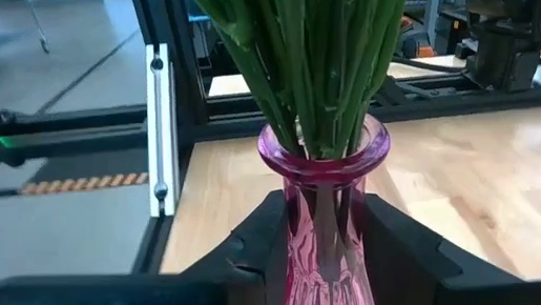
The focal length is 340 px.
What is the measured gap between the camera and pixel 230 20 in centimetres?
6.9

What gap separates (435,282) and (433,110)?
1.130ft

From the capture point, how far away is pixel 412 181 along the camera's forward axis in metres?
0.282

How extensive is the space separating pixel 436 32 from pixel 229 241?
96.50 inches

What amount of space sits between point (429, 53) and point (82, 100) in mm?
2111

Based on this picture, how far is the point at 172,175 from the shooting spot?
290 mm

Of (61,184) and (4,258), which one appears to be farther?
(61,184)

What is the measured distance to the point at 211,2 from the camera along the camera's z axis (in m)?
0.067

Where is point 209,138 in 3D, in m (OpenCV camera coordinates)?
(-0.064, -0.015, 0.366)

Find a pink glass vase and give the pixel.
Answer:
[324, 182]

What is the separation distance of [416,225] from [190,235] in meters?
0.209

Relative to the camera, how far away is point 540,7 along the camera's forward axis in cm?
29.4

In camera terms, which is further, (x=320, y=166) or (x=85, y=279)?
(x=320, y=166)

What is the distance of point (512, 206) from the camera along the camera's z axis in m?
0.246

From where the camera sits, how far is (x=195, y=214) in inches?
10.94

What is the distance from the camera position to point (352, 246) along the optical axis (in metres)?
0.099

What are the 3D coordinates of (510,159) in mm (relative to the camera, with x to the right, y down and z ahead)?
(218, 6, 292)
